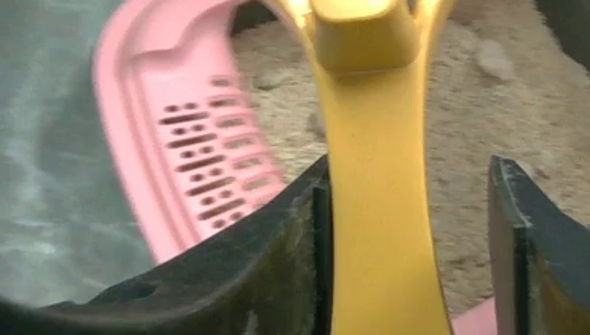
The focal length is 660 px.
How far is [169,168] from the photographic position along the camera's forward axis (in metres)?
0.347

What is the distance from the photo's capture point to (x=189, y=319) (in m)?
0.067

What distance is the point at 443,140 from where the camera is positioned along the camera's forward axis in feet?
1.494

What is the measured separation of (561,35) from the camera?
19.31 inches

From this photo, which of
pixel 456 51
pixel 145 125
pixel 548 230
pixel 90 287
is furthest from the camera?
pixel 456 51

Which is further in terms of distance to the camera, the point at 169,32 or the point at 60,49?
the point at 60,49

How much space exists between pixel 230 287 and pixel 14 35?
40.6cm

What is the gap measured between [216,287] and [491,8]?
0.464 m

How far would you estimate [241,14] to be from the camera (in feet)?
1.340

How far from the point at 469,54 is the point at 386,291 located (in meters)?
0.378

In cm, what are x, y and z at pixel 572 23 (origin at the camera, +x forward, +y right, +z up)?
(47.9, 21.5, 11.1)

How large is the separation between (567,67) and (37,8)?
1.228 feet

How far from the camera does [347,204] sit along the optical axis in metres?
0.130

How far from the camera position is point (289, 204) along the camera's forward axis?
117mm

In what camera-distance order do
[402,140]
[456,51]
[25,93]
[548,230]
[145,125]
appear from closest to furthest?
[548,230] < [402,140] < [145,125] < [25,93] < [456,51]

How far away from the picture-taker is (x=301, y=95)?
441mm

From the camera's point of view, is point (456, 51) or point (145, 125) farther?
point (456, 51)

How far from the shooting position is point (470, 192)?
442 millimetres

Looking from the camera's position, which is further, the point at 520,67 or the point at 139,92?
the point at 520,67

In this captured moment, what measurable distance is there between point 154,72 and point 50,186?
102 mm

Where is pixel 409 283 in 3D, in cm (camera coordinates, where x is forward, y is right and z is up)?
(12.6, 2.2, -2.2)

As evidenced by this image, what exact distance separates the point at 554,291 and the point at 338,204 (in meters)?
0.064

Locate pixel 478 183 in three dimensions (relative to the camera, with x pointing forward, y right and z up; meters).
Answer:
(0.446, 0.126, -0.012)
